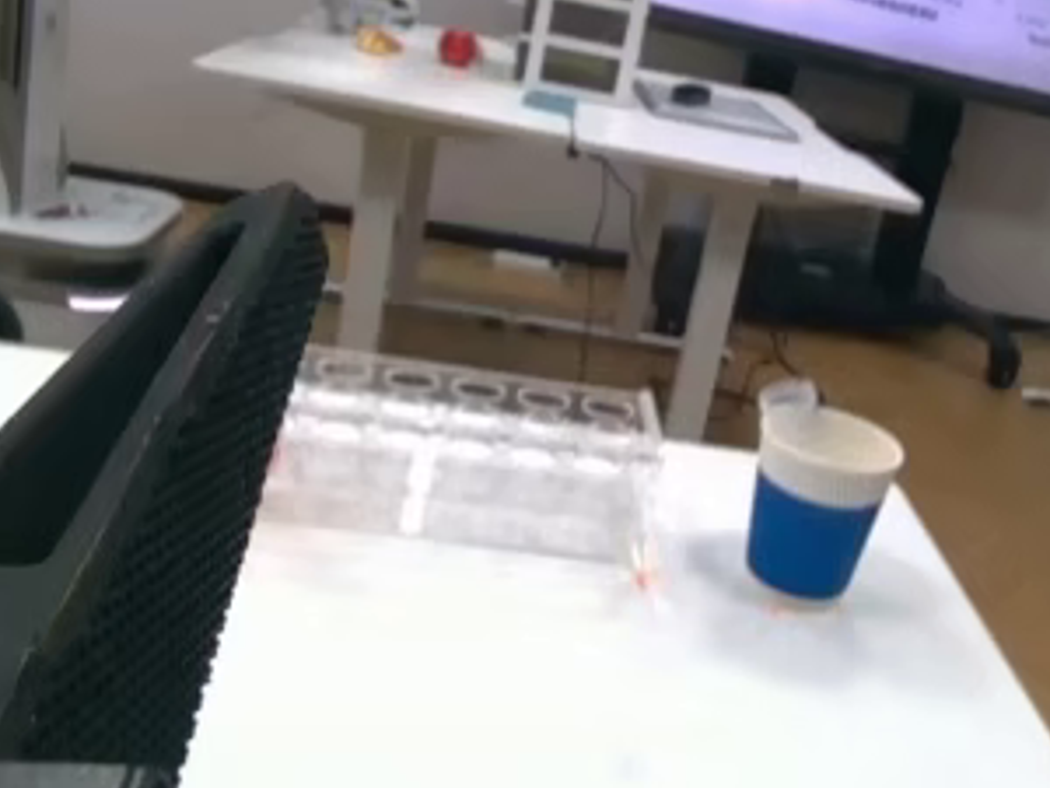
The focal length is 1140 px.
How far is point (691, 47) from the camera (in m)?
3.416
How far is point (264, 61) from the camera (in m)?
1.880
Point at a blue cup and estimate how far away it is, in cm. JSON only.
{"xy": [831, 457], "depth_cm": 64.3}
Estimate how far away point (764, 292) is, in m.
3.464
